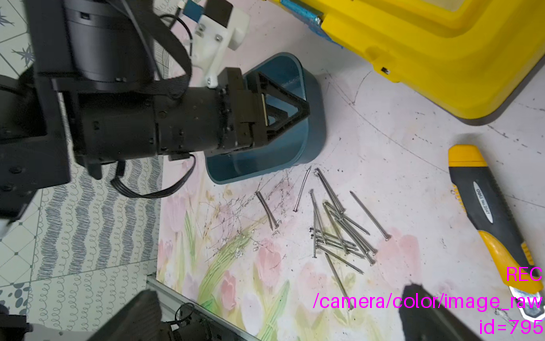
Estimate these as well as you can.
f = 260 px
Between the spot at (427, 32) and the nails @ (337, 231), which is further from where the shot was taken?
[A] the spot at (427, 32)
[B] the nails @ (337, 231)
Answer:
B
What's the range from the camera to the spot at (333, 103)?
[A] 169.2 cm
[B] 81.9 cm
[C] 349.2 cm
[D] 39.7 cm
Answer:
D
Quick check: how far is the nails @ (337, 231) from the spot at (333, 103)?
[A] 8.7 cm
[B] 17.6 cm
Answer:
B
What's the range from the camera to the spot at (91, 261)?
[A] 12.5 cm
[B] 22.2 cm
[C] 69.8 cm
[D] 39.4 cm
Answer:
C
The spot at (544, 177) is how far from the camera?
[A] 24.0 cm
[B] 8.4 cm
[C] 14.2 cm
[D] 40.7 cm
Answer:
A
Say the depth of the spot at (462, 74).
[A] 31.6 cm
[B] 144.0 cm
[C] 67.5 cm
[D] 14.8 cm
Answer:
D
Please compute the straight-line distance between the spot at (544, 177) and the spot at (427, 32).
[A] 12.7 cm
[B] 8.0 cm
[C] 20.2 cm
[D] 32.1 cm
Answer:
C
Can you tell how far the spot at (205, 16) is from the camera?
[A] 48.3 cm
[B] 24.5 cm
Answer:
B
